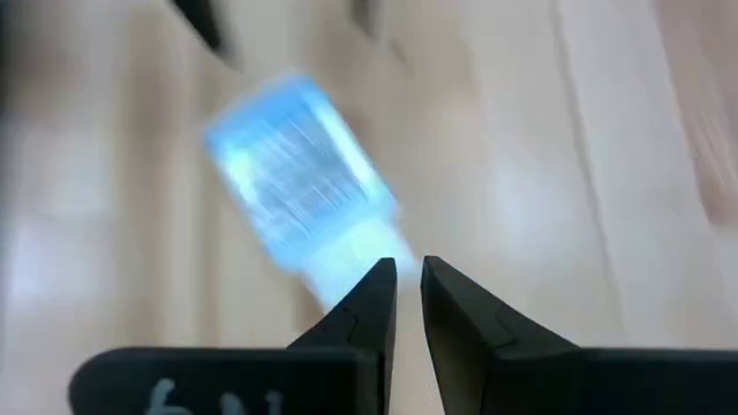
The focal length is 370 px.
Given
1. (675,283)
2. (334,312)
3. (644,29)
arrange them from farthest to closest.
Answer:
(644,29)
(675,283)
(334,312)

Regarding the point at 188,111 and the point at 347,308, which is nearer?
the point at 347,308

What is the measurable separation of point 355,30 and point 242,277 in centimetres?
13.2

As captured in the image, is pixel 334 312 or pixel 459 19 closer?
pixel 334 312

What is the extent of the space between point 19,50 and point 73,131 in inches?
2.14

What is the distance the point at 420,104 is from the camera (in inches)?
6.94

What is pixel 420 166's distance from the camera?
170 mm

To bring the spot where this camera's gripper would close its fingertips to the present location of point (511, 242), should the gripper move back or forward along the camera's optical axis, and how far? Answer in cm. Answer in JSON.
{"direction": "forward", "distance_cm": 5.1}

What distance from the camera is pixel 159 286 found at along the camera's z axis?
16.8cm

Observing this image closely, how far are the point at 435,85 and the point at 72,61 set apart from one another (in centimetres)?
19.1

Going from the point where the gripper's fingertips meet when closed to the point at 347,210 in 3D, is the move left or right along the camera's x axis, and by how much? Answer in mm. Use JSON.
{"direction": "left", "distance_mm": 19}

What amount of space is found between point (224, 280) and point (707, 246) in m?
0.21

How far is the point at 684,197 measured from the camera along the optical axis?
15.9cm

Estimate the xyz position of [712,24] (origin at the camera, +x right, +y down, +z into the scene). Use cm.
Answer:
(15.9, -8.7, 17.4)

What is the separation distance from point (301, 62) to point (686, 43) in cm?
18.3

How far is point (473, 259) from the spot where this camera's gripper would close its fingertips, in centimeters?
6.1

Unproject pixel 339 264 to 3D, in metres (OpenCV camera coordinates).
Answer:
(-0.011, 0.017, 0.122)

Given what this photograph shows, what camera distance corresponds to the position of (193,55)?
0.19m

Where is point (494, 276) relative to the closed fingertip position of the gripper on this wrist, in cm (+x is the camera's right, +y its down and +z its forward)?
(4.1, 0.9, 4.9)

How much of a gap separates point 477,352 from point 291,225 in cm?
7.9

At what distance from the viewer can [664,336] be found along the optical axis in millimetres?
149

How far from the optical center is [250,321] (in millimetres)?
162

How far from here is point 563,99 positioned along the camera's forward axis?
0.563ft

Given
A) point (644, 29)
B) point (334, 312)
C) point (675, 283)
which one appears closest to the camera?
point (334, 312)

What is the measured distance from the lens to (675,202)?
0.521 feet

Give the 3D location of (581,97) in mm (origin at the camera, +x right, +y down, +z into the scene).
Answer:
(96, -53, 171)
